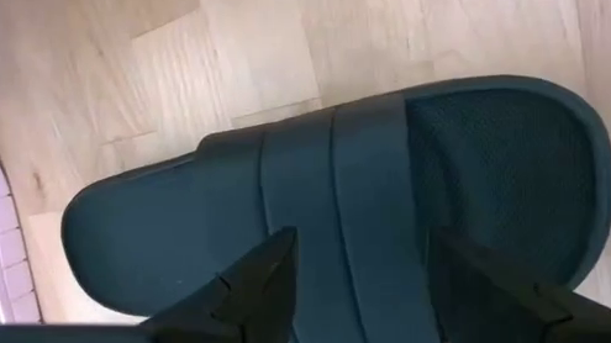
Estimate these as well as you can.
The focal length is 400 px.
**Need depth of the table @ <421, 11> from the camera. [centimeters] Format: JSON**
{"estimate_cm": 14.2}

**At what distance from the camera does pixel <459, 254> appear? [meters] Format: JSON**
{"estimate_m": 0.083}

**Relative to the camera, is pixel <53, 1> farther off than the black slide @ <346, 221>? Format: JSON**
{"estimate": true}

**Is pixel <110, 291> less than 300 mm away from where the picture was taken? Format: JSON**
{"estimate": true}

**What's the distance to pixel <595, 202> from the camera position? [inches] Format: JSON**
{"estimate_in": 4.6}

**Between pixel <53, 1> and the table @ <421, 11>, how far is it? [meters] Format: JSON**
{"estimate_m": 0.194}

